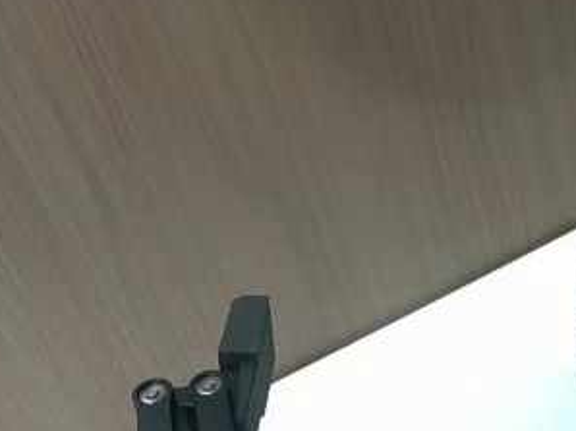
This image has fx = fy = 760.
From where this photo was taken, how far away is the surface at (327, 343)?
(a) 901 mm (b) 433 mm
b
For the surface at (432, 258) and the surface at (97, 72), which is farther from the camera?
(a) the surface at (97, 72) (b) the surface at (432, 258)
b
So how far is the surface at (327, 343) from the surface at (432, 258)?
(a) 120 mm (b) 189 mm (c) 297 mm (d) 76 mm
d
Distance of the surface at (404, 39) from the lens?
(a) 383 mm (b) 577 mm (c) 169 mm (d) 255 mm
a
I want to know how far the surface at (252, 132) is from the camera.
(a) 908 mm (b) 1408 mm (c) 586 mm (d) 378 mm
d
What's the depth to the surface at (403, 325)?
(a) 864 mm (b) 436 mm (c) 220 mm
b
